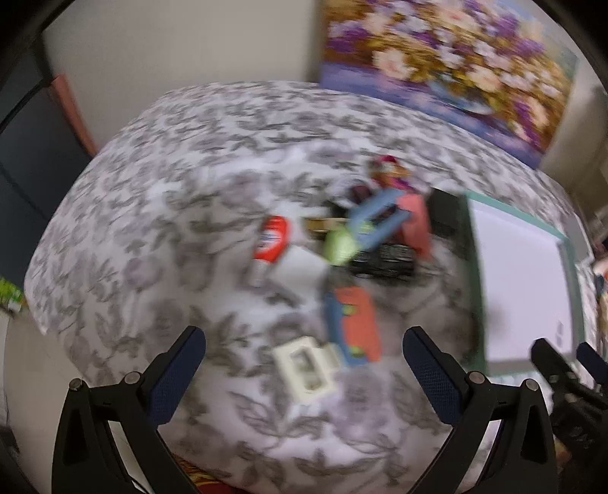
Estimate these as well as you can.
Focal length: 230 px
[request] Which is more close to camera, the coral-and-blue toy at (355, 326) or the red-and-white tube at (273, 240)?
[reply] coral-and-blue toy
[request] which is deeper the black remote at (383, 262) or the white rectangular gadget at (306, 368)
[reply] black remote
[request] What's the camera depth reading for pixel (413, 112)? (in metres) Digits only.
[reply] 0.381
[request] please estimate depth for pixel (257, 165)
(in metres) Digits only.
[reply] 0.297
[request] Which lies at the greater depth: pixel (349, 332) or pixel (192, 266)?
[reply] pixel (192, 266)
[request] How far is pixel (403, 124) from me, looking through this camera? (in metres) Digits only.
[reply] 0.354
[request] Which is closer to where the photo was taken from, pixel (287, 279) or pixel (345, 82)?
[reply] pixel (287, 279)
